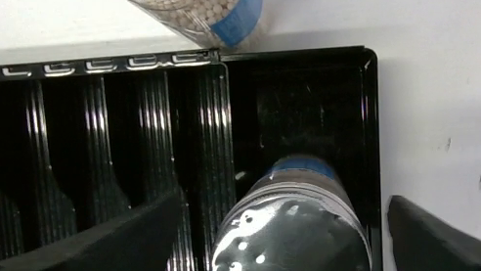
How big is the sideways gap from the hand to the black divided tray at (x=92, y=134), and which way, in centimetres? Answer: left by 13.9 centimetres
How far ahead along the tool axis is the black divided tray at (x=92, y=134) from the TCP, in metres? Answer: 0.102 metres
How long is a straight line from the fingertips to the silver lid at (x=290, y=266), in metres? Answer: 0.027 metres
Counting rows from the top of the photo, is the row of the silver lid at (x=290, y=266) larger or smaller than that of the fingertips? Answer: larger
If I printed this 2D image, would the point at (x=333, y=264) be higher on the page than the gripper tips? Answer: no
